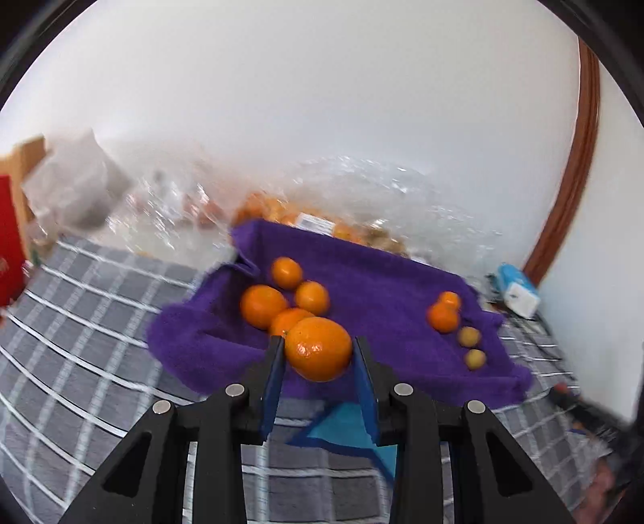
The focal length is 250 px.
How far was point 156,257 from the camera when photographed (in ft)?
0.753

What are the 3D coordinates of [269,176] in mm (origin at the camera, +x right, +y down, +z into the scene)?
(-89, -189, 422)

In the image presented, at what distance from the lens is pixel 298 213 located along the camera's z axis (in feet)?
1.219

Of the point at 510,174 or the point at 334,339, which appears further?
the point at 510,174

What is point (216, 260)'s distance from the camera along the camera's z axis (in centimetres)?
24.8

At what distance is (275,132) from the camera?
37.9 cm

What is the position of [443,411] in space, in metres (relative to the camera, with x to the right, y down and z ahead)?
(0.042, 0.044, 0.066)

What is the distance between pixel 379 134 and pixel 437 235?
0.212m

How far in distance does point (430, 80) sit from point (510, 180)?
29.4 centimetres

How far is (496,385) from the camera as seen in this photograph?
0.181 meters

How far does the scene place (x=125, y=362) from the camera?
0.138 metres

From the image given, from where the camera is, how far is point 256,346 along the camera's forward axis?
7.38 inches

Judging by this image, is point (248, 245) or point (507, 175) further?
point (507, 175)

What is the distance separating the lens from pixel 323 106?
0.356 m

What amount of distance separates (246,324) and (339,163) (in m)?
0.284

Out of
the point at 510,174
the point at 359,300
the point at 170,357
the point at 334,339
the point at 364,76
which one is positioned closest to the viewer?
the point at 334,339

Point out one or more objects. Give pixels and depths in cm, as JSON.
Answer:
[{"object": "large orange", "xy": [318, 349], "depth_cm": 10.1}, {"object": "purple towel", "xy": [378, 282], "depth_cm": 32.8}]
